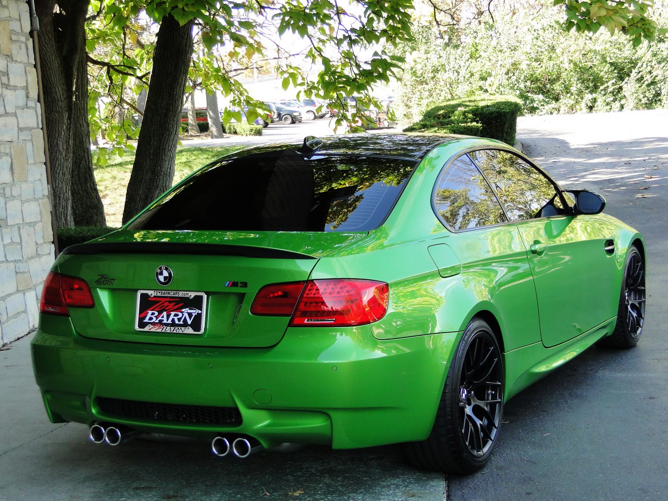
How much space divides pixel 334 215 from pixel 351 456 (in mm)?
1257

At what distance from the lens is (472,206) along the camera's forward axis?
408cm

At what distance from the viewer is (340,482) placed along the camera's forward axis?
3629mm

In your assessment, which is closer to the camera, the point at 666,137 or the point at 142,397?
the point at 142,397

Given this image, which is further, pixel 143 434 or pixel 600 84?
pixel 600 84

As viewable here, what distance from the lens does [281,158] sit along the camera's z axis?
425 cm

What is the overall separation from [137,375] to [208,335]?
0.35 meters

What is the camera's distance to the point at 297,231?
3.48 metres

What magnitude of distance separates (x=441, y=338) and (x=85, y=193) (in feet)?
26.4

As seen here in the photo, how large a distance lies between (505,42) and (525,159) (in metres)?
30.3

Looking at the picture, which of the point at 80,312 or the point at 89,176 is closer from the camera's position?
the point at 80,312

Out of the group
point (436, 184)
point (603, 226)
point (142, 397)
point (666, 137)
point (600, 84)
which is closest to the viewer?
point (142, 397)

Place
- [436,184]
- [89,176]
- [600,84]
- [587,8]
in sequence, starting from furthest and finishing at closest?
[600,84] → [89,176] → [587,8] → [436,184]

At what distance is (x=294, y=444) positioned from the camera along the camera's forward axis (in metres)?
3.55

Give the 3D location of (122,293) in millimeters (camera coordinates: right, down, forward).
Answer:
(-904, 183, 3336)

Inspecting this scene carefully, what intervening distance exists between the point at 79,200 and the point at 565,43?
93.7 feet

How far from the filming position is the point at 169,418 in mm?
3287

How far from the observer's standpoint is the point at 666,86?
3219cm

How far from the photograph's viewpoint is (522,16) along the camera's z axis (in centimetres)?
3328

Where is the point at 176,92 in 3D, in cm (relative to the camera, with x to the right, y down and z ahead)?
(-193, -193, 954)

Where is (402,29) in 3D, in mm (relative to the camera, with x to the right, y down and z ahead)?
(884, -2869, 10109)

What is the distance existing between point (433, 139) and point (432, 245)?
106 cm

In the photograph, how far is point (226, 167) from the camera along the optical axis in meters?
4.35
